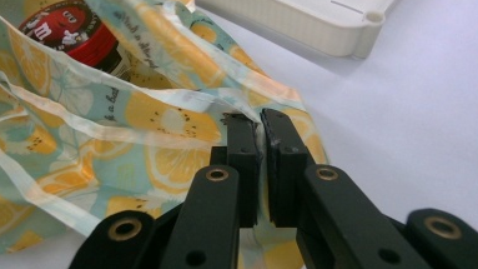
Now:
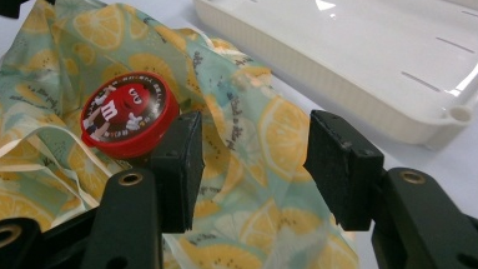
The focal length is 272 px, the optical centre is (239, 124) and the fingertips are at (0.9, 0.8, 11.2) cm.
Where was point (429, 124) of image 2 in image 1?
[351, 28]
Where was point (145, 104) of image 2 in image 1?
[80, 22]
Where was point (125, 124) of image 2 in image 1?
[61, 40]
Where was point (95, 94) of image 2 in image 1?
[27, 20]
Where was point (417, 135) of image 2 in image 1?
[343, 45]
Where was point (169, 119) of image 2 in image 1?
[106, 36]
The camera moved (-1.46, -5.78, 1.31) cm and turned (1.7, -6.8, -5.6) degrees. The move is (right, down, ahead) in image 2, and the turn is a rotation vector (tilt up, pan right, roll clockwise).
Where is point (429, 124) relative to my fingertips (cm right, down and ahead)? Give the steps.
In image 1: (351, 28)
Lens distortion: small
With the camera's turn undone = (351, 28) rotated by (-1.7, 6.8, 5.6) degrees = (399, 45)
Shift in y = 45 − 124 = -79 px
Pixels from centre = 45 − 124 = -79 px
Depth = (focal length × move down − pixels from centre × move ahead) / shift = (272 × (-5.78) − (-79) × 1.31) / (-79) = (-1572.16 − (-103.49)) / (-79) = -1468.67 / (-79) = 18.6 cm
Right of the camera ≈ 13.2 cm
Down from the camera ≈ 0.0 cm
Offset = (right, down, depth) − fingertips = (13.2, 0.0, 18.6) − (0.9, 0.8, 11.2) = (12.3, -0.8, 7.4) cm
Between the fingers? no
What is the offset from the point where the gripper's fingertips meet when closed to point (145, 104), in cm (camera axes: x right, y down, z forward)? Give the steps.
In image 1: (80, 22)
Lens distortion: small
With the camera's turn undone = (80, 22) rotated by (-1.7, 6.8, 5.6) degrees = (131, 24)
Shift in y = 24 − 104 = -80 px
Pixels from centre = 24 − 124 = -100 px
Depth = (focal length × move down − pixels from centre × move ahead) / shift = (272 × (-5.78) − (-100) × 1.31) / (-80) = (-1572.16 − (-131)) / (-80) = -1441.16 / (-80) = 18.0 cm
Right of the camera = (x − centre x) × depth / focal length = (145 − 239) × 18.0 / 272 = -6.2 cm
Down from the camera = (y − centre y) × depth / focal length = (104 − 124) × 18.0 / 272 = -1.3 cm
Offset = (right, down, depth) − fingertips = (-6.2, -1.3, 18.0) − (0.9, 0.8, 11.2) = (-7.1, -2.1, 6.8) cm
Between the fingers? no
